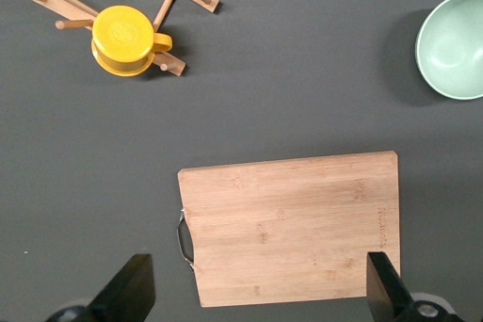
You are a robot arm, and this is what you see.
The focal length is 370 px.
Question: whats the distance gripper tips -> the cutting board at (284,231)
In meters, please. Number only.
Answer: 0.415

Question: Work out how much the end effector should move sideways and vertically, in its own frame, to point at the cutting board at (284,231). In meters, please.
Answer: 0.010 right, 0.118 down

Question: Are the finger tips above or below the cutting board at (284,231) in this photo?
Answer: below

